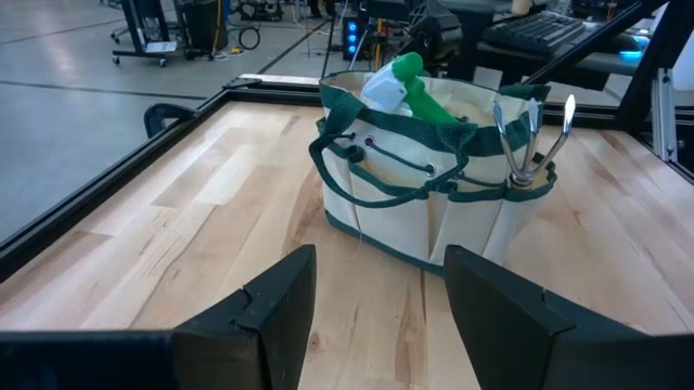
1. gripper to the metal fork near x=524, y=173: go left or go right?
Right.
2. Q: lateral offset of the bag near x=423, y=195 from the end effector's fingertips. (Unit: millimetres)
Estimate: 45 millimetres to the right.
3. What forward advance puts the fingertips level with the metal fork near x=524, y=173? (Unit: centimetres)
About 13.3 centimetres along the axis.
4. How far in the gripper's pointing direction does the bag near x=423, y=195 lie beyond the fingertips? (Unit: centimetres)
Still 15.7 centimetres.
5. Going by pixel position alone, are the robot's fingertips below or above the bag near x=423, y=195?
The robot's fingertips appear below the bag near x=423, y=195 in the frame.
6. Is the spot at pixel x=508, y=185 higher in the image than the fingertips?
Yes.
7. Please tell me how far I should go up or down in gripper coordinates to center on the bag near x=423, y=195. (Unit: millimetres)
You'd move 35 millimetres down.
